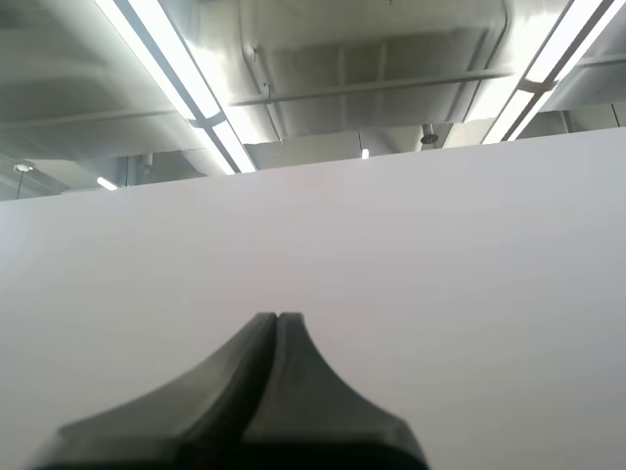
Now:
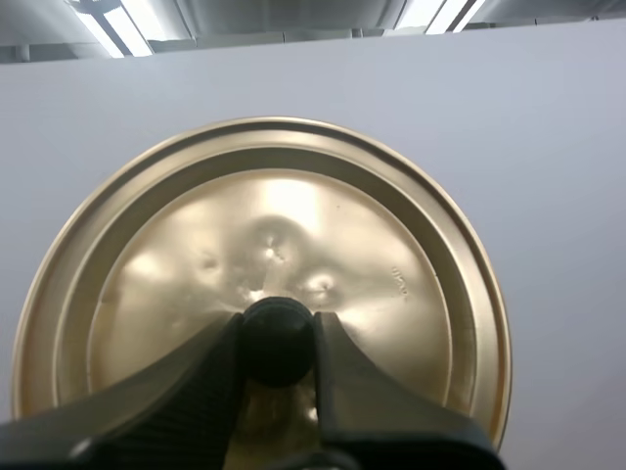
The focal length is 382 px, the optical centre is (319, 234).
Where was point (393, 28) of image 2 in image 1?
[462, 122]
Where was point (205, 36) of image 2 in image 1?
[291, 138]
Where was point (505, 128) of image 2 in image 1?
[565, 216]
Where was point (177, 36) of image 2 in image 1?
[268, 139]
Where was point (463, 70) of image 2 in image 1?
[521, 169]
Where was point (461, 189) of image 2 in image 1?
[527, 270]
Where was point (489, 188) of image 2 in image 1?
[555, 269]
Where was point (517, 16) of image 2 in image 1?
[590, 102]
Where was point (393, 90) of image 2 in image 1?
[460, 187]
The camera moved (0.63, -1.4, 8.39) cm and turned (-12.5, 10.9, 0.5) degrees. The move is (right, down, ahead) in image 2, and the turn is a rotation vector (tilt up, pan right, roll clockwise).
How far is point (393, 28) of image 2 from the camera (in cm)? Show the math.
Same point in image 1: (462, 122)
Lens distortion: small
Corrected for the turn = (462, 122) rotated by (12.5, -10.9, -0.5) degrees = (391, 32)
Disparity in y = 32 − 28 = 4 px, too small to triangulate
Depth ≈ 261.7 cm
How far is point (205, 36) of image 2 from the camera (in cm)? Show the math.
Same point in image 1: (291, 138)
Lens distortion: small
Corrected for the turn = (291, 138) rotated by (12.5, -10.9, -0.5) degrees = (209, 38)
Disparity in x = 209 − 205 = 4 px, too small to triangulate
Depth ≈ 271.6 cm
